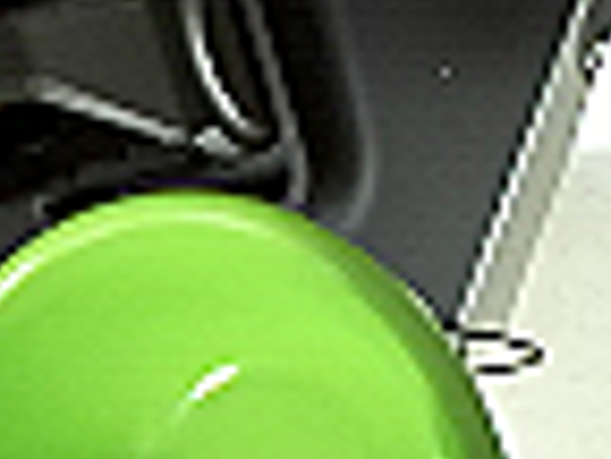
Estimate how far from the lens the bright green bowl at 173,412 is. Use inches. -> It's roughly 7.9 inches from the lens.
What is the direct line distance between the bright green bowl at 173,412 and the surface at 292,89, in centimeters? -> Approximately 28.3 centimeters.
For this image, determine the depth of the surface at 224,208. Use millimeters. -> The depth is 170 millimeters.
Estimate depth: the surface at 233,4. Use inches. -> Maybe 16.5 inches.
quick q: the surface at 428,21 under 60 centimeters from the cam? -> yes
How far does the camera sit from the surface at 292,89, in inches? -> Close to 17.7 inches.
